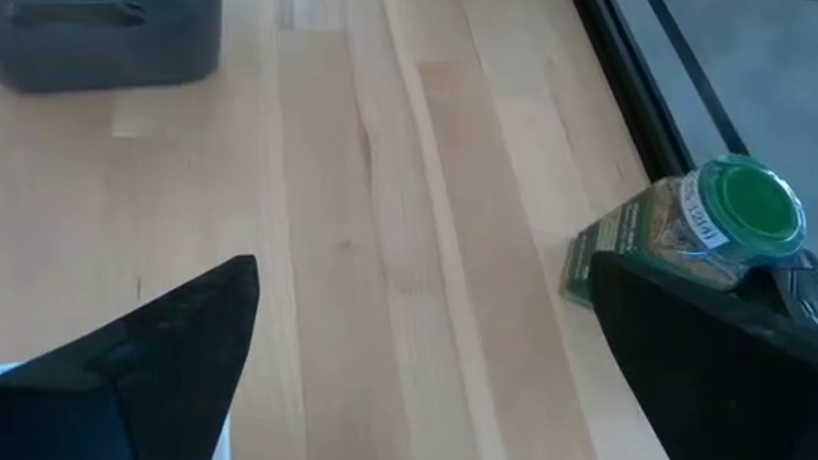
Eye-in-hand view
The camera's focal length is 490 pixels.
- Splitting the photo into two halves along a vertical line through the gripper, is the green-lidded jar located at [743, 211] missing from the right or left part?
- left
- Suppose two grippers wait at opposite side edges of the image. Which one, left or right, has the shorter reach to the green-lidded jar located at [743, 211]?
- right
